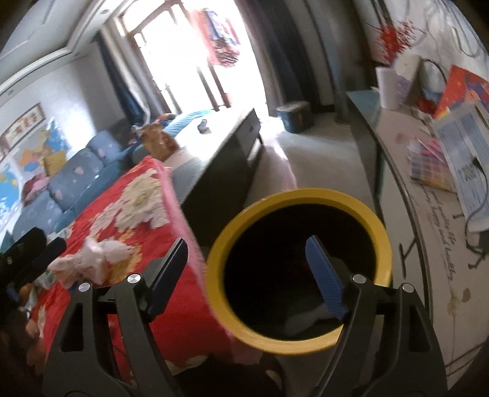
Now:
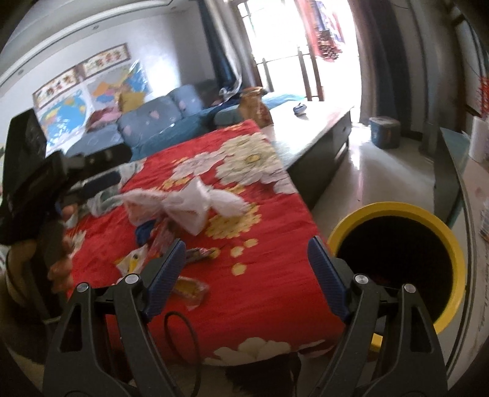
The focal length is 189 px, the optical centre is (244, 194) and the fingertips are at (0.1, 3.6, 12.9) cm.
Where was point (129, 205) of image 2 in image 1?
[56, 273]
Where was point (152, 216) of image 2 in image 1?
[74, 278]
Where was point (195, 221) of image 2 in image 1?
[95, 274]
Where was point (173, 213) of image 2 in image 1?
[83, 271]
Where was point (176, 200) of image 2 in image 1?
[78, 261]
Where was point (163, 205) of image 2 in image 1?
[75, 267]
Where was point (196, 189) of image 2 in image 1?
[87, 248]
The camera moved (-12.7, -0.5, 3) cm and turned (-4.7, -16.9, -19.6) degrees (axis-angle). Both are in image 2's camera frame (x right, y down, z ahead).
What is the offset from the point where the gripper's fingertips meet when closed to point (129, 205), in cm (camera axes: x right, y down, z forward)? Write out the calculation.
Same point in image 1: (56, 273)
Lens distortion: too large to triangulate
Depth ≈ 28.3 cm
Right of the camera ≈ -20.0 cm
Down from the camera ≈ 1.9 cm
From the fingertips = (right, down, depth) − fingertips = (-20.0, 1.9, 28.3) − (0.1, 3.6, 12.9) = (-20.1, -1.7, 15.4) cm
Would closing now pinch that exact spot? no
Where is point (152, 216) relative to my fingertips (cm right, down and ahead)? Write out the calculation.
Same point in image 1: (74, 278)
Lens distortion: too large to triangulate
Depth ≈ 29.3 cm
Right of the camera ≈ -15.8 cm
Down from the camera ≈ 3.8 cm
From the fingertips = (right, down, depth) − fingertips = (-15.8, 3.8, 29.3) − (0.1, 3.6, 12.9) = (-15.9, 0.2, 16.4) cm
Would closing now pinch that exact spot? no
